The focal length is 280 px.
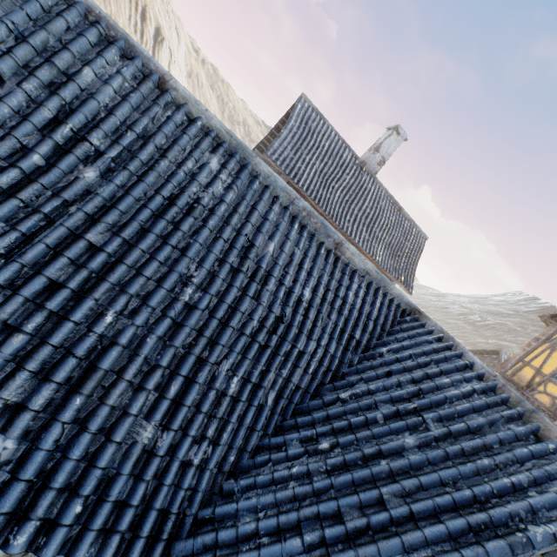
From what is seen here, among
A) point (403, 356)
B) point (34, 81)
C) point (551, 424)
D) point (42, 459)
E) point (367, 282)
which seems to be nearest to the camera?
point (42, 459)

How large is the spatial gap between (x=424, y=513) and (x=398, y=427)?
0.79 m

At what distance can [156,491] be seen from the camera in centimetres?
248

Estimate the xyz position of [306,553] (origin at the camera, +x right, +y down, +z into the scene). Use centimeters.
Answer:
(24, 232, 235)

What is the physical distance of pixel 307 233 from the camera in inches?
155

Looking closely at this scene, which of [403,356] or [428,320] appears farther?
[428,320]

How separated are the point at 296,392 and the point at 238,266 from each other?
1762 millimetres

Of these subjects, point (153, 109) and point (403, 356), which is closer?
point (153, 109)

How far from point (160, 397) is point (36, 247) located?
5.53ft

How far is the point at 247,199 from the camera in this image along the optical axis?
3.38 meters

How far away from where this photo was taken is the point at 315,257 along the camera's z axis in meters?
3.94

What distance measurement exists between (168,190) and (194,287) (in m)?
1.05

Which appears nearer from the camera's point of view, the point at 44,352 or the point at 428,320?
the point at 44,352

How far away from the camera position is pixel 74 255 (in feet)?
8.04

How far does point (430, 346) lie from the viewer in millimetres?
4145

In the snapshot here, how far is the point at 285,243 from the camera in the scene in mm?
3635

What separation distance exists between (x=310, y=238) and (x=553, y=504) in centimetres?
351

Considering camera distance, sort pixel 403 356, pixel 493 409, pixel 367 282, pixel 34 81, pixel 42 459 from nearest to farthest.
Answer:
pixel 42 459 < pixel 34 81 < pixel 493 409 < pixel 403 356 < pixel 367 282

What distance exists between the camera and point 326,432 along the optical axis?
324 cm

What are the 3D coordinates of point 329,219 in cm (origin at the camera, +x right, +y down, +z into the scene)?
(226, -261, 1236)

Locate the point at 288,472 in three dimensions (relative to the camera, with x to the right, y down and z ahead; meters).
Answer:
(0.10, 2.01, 2.89)

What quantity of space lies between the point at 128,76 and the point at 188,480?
401cm

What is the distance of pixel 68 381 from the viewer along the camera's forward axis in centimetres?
231
